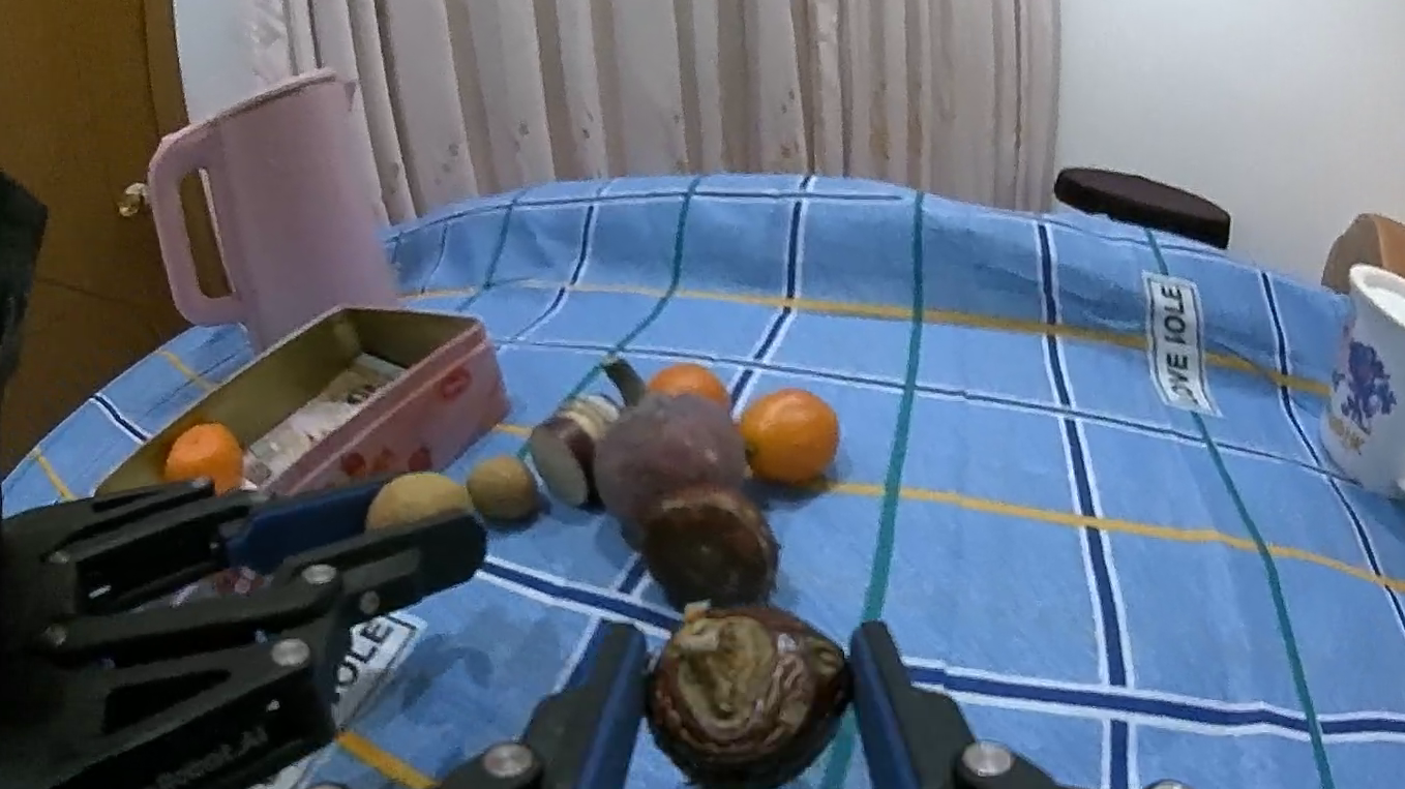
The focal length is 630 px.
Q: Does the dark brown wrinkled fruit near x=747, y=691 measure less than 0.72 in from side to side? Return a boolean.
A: false
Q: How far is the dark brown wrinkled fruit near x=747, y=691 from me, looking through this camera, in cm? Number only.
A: 10.8
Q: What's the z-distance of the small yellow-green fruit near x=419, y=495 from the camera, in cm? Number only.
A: 14.6
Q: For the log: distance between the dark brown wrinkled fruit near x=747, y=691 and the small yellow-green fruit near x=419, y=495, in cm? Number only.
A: 9.7
